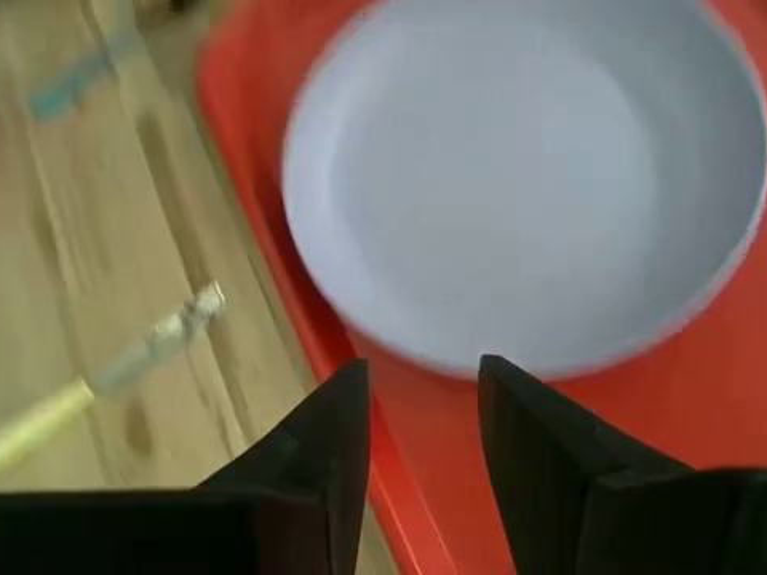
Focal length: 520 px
whats the distance gripper tips -> the tray at column 748, row 393
Report lengths in m.

0.229 metres

